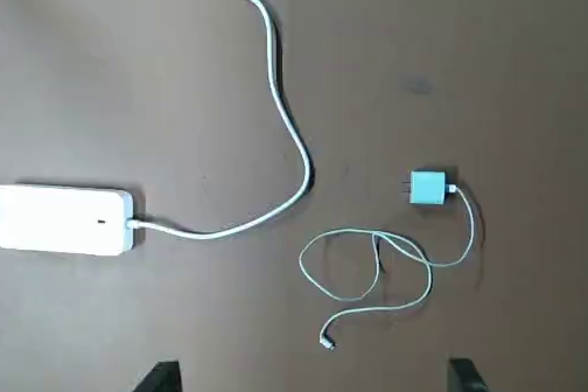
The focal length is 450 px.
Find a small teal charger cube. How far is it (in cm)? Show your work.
Location: (428, 184)
Opposite edges: (411, 188), (446, 188)
Size in the image = 446 - 411 = 35 px
Physical size ≈ 4.6 cm
Distance = focal length × physical size / size in the image = 450 × 4.6 / 35 = 59.1 cm
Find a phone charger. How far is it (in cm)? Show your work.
Location: (36, 217)
Opposite edges: (61, 250), (64, 186)
Size in the image = √((64 - 61)² + (250 - 186)²) = 64 px
Physical size ≈ 8.8 cm
Distance = focal length × physical size / size in the image = 450 × 8.8 / 64 = 61.9 cm
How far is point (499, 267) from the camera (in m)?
0.624
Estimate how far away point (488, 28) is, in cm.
58.7
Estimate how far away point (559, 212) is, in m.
0.612
